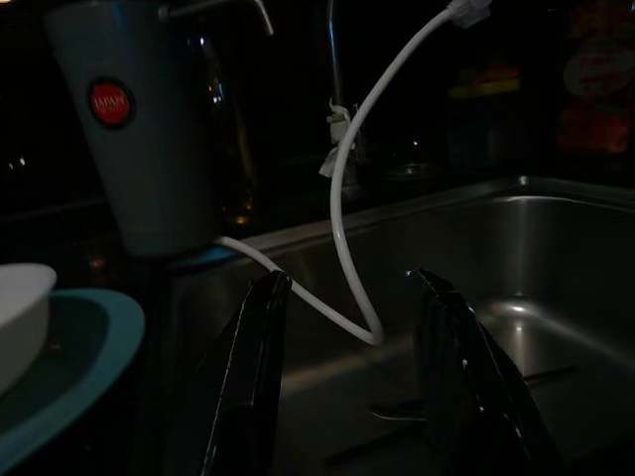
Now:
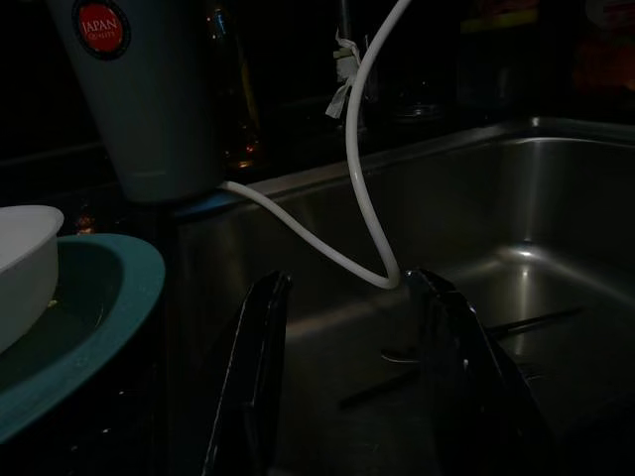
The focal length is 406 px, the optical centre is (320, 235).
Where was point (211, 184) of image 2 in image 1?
[206, 239]
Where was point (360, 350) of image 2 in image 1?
[349, 405]
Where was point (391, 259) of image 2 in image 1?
[372, 315]
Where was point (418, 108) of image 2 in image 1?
[409, 167]
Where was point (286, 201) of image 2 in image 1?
[278, 256]
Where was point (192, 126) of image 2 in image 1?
[190, 186]
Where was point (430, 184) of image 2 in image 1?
[419, 240]
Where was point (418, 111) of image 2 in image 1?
[409, 170]
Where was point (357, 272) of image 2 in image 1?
[345, 326]
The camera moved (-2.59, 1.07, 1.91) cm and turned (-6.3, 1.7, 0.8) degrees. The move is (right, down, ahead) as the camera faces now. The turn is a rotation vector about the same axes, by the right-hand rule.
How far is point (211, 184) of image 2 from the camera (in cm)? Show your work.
In image 1: (206, 239)
Lens distortion: small
Corrected for the turn = (206, 239) rotated by (6.3, -1.7, -0.8) degrees = (192, 196)
Shift in x = 192 - 211 = -19 px
Pixels from centre = 192 - 320 = -128 px
Depth = (focal length × move right - pixels from centre × move ahead) / shift = (406 × (-2.59) - (-128) × 1.91) / (-19) = (-1051.54 - (-244.48)) / (-19) = -807.06 / (-19) = 42.5 cm
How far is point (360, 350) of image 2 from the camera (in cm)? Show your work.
In image 1: (349, 405)
Lens distortion: small
Corrected for the turn = (349, 405) rotated by (6.3, -1.7, -0.8) degrees = (338, 354)
Shift in x = 338 - 360 = -22 px
Pixels from centre = 338 - 320 = 18 px
Depth = (focal length × move right - pixels from centre × move ahead) / shift = (406 × (-2.59) - 18 × 1.91) / (-22) = (-1051.54 - 34.38) / (-22) = -1085.92 / (-22) = 49.4 cm
